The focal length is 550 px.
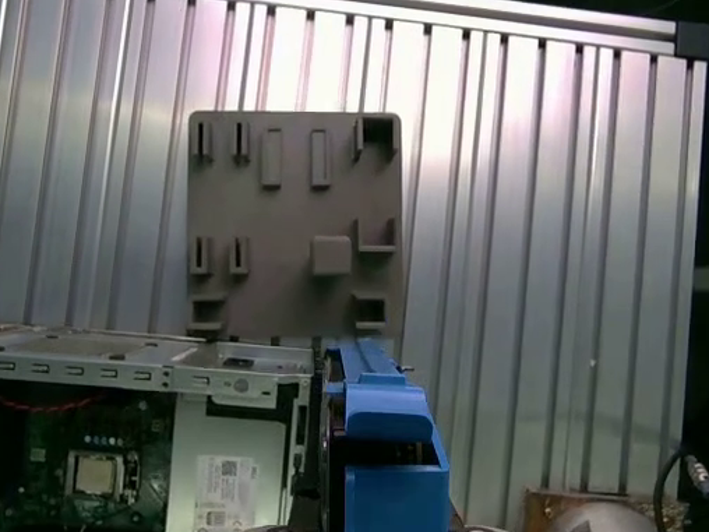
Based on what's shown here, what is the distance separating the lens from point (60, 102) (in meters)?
0.525

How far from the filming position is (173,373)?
1.170 feet

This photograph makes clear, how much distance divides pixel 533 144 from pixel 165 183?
37.0 cm

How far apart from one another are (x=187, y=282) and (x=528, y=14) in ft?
1.433

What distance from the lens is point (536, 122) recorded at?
56.5cm

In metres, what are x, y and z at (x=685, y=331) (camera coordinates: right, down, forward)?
(0.337, 0.067, 0.567)

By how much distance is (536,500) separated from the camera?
0.538 meters

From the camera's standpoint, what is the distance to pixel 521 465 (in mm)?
548

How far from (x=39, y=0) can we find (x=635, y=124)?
0.612 metres

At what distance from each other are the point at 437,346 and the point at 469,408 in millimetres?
68

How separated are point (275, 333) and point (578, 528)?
0.333m

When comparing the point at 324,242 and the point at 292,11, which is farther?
the point at 292,11

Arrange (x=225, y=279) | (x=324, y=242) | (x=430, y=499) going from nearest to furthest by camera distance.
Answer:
(x=430, y=499) < (x=324, y=242) < (x=225, y=279)

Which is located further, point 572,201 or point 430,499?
point 572,201

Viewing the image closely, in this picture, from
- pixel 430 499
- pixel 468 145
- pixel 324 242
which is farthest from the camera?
pixel 468 145

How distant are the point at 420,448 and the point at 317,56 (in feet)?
1.648

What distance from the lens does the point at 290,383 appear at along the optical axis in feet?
1.202

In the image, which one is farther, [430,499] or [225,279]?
[225,279]

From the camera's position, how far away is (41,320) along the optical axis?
51.7 centimetres

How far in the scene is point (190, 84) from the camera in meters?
0.537

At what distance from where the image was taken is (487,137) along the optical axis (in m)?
0.560

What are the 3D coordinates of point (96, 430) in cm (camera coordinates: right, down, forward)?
(-23.6, 15.1, 49.6)

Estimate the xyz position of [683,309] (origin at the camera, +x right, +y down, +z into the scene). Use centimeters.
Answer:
(33.5, 4.4, 56.9)
